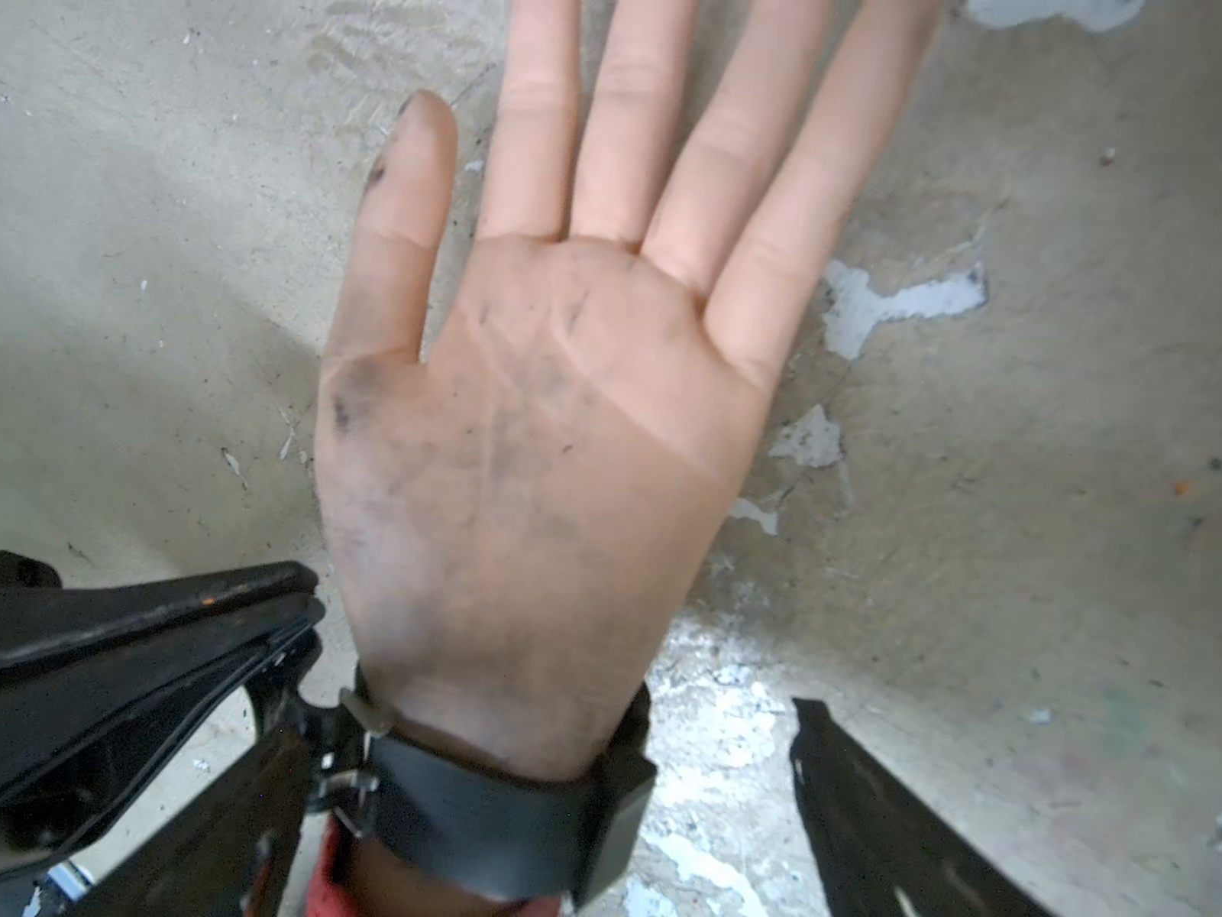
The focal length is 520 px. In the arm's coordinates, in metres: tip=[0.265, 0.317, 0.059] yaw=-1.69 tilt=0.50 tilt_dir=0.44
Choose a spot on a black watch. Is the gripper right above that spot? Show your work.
Black watch: pixel (515, 838)
Going straight down, the gripper lands at: (552, 751)
Gap right in the picture ≈ -0.006 m
Gap up in the picture ≈ -0.013 m
Picture right, in the arm's axes = (cos(yaw), sin(yaw)) = (cos(-1.69), sin(-1.69)) = (-0.119, -0.993)
Picture up, in the arm's axes = (-sin(yaw), cos(yaw)) = (0.993, -0.119)
Move = gap right × picture right + gap up × picture up = -0.006 × (-0.119, -0.993) + (-0.013) × (0.993, -0.119) = (-0.012, 0.008) m
New position = tip + move = (0.265, 0.317) + (-0.012, 0.008) = (0.253, 0.325) m
Distance to move = √((-0.012)² + 0.008²) = 0.014 m
Lined up (within 0.02 m)? 0.014 < 0.02, so yes
